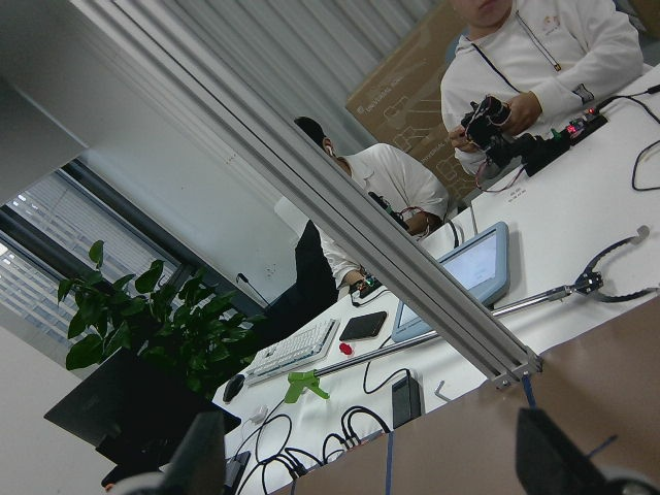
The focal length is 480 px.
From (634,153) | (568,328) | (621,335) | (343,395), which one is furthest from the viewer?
(343,395)

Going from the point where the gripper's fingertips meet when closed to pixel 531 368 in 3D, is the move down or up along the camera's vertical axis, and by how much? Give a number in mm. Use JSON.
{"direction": "down", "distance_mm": 98}

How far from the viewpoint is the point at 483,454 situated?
60.4 cm

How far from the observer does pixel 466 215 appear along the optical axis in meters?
1.250

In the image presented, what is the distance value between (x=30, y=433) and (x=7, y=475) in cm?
20.5

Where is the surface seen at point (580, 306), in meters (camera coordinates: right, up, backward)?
(0.385, -0.092, -0.745)

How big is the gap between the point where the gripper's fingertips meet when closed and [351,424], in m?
0.803

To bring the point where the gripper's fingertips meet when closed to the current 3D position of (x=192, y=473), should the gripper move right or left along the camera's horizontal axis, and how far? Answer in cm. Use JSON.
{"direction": "left", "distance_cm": 4.4}

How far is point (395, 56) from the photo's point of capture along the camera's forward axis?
2758mm

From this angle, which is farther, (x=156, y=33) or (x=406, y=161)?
(x=406, y=161)

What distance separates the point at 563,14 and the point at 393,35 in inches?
78.33

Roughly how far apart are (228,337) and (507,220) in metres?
2.353

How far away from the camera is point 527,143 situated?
1119 mm

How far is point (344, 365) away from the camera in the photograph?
3.351ft

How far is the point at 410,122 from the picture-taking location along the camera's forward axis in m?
2.915

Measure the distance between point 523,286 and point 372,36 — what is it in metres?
2.690

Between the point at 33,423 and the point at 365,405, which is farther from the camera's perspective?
the point at 33,423

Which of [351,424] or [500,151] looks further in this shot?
[500,151]

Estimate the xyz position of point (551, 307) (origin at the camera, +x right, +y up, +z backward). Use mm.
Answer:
(360, -99, -789)

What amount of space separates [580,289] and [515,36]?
36.09 inches

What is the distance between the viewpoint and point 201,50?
0.459 m

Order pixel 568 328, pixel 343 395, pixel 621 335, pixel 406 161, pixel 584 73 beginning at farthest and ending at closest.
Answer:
pixel 406 161 > pixel 584 73 > pixel 343 395 > pixel 568 328 > pixel 621 335

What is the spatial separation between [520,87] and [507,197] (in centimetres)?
41.9

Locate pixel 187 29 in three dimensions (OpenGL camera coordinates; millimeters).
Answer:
(-138, 208, -456)

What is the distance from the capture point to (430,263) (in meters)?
0.560

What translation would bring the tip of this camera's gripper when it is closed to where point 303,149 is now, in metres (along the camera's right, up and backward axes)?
(-0.042, 0.161, -0.342)

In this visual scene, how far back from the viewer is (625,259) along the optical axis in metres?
0.743
